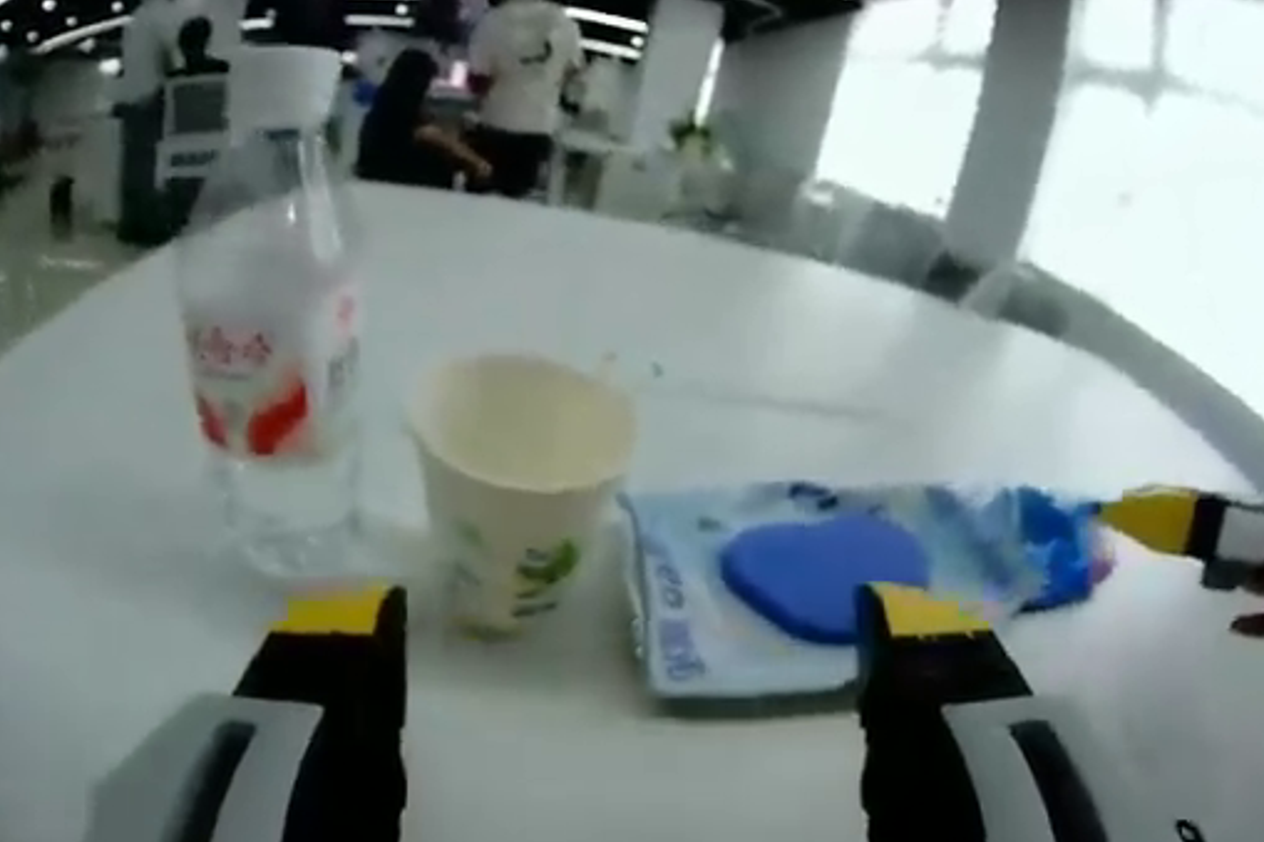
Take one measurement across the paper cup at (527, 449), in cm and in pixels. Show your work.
Physical size ≈ 8.4 cm
Endpoints: (508, 354), (559, 602)
Size in pixels = √((559 − 508)² + (602 − 354)²) = 253 px
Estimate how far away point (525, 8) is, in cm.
199.9
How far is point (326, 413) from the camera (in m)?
0.13
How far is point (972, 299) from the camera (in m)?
1.10
